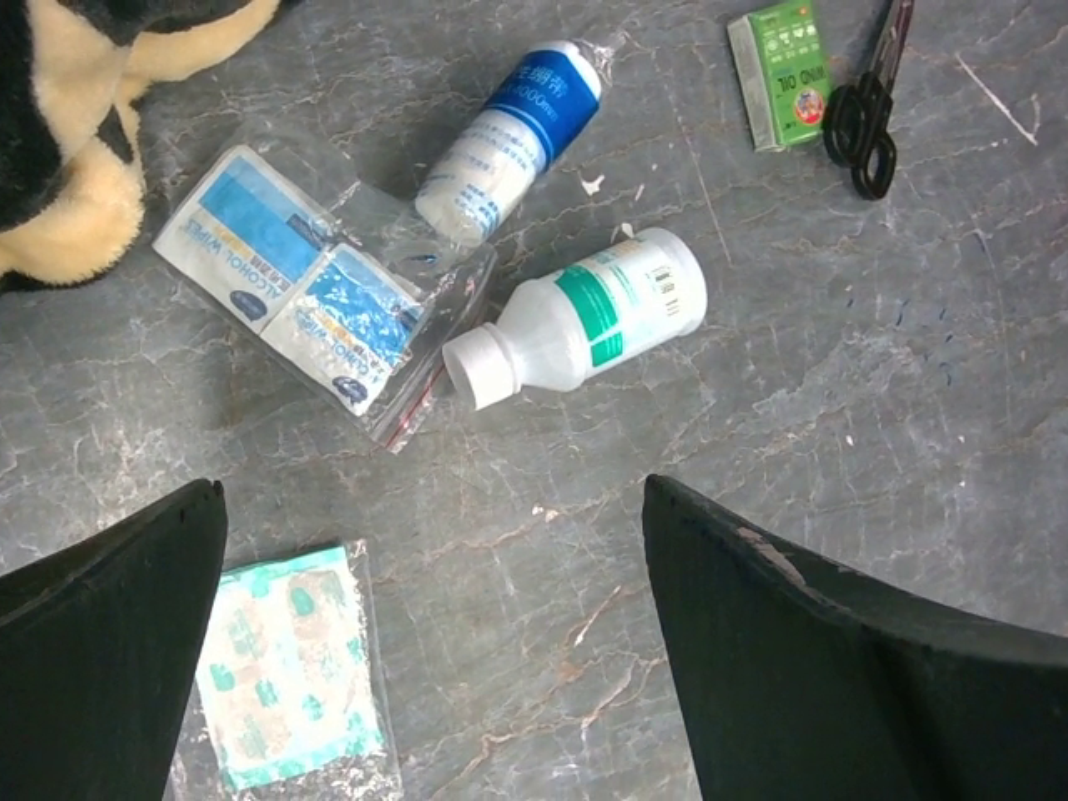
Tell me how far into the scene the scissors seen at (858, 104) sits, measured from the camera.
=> roughly 32 centimeters
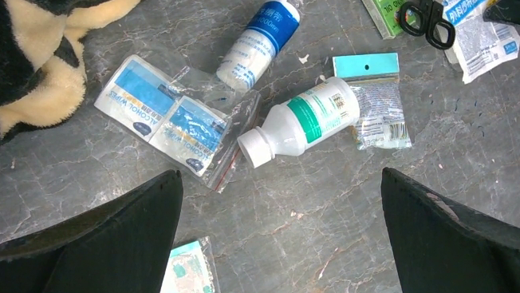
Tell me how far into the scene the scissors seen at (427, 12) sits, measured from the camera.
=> roughly 33 centimeters
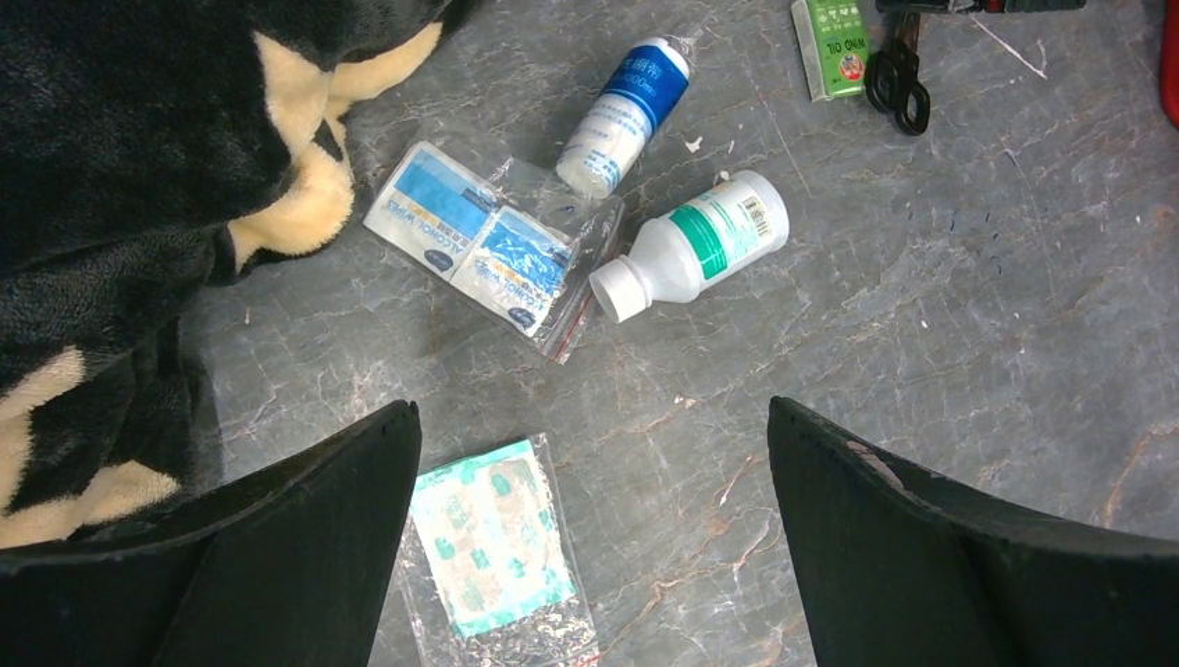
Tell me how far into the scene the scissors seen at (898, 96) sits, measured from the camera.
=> roughly 35 centimeters
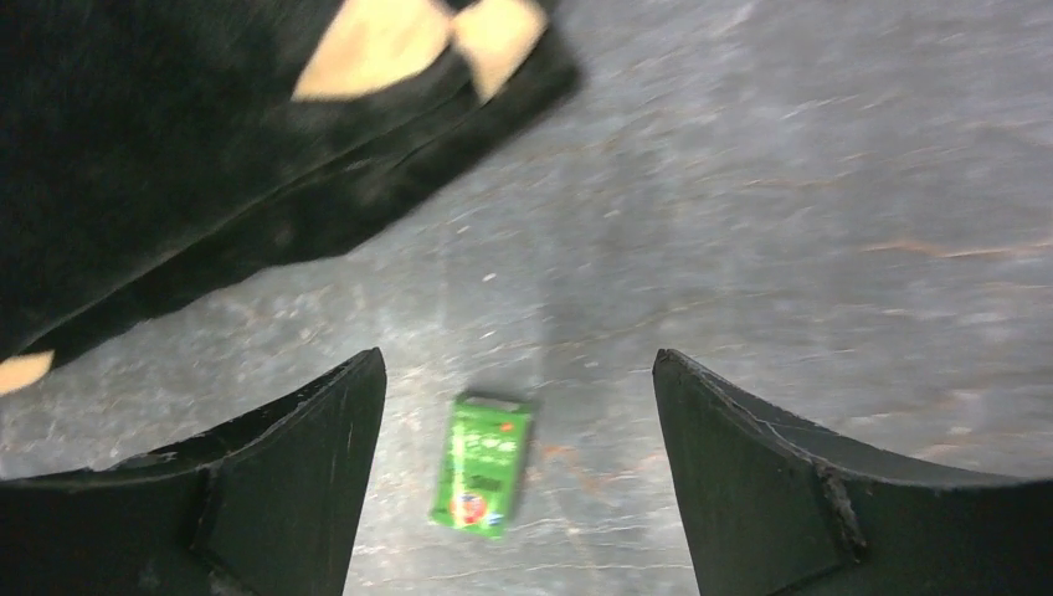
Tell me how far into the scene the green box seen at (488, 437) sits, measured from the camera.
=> roughly 24 centimeters
